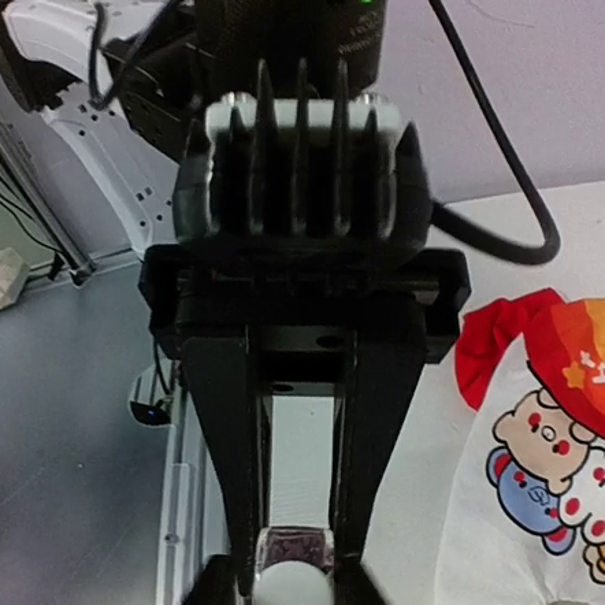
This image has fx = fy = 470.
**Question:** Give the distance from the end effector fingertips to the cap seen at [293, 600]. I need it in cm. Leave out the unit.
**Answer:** 0.9

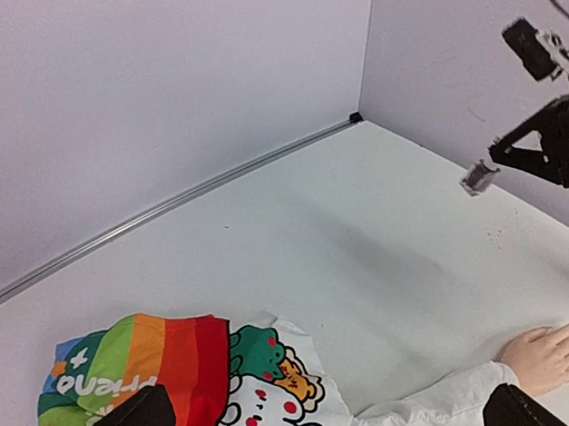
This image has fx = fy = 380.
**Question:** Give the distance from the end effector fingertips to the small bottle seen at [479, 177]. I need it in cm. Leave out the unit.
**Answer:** 31.5

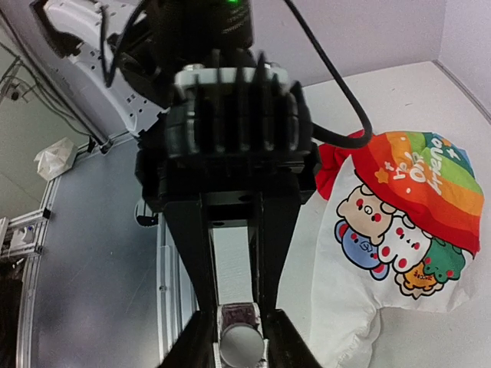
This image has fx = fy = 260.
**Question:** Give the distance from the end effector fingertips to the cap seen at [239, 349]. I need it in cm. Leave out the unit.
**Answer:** 1.3

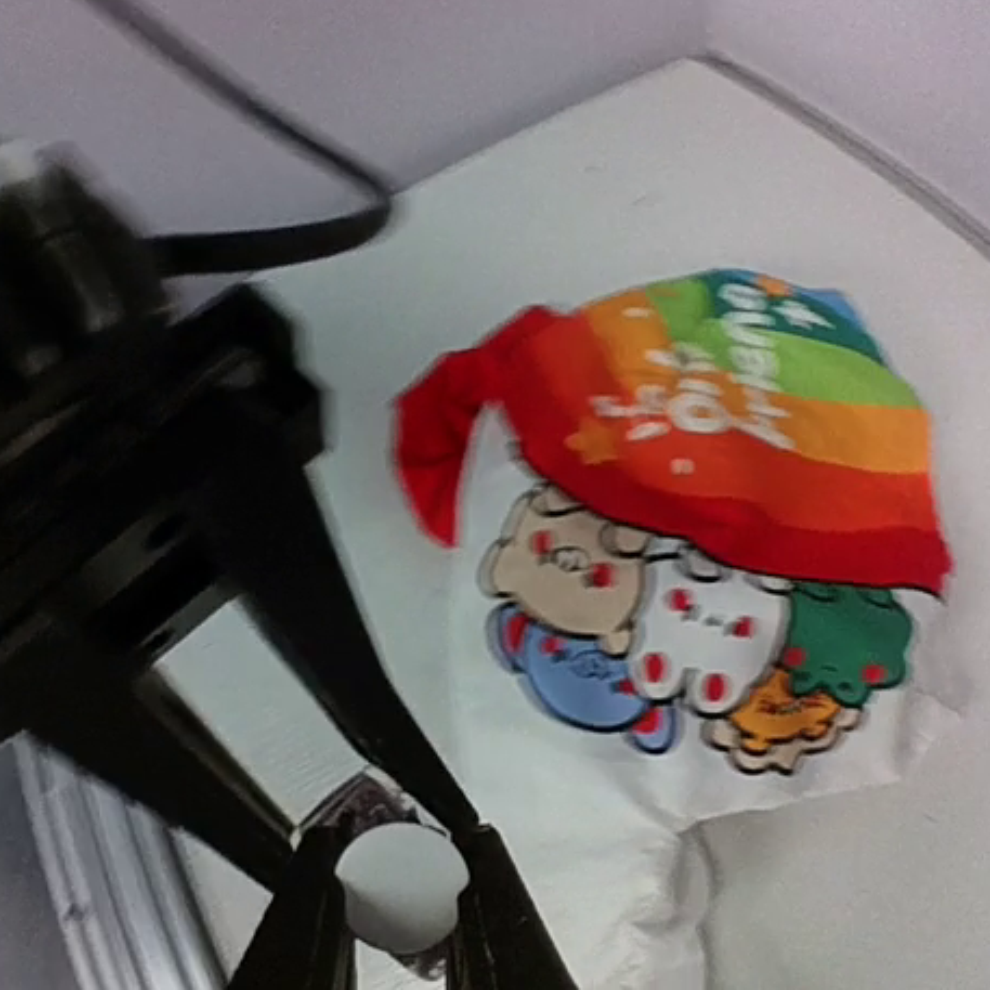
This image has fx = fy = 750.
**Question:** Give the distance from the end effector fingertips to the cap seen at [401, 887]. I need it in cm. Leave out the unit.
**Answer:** 1.3

